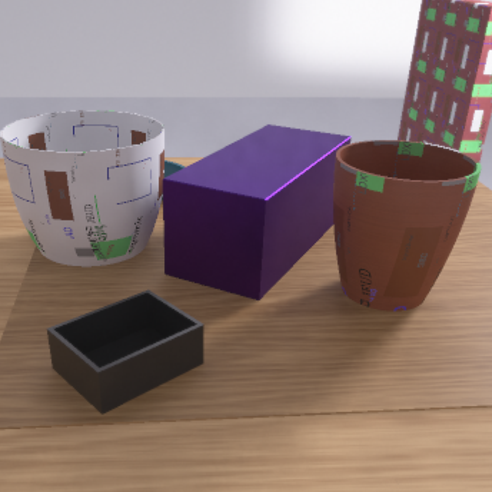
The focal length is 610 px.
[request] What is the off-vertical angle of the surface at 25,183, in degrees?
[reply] 3°.
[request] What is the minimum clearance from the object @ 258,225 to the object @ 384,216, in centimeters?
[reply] 3cm.
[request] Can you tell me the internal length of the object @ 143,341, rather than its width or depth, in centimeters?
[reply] 7cm.
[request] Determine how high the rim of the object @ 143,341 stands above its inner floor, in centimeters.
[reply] 3cm.
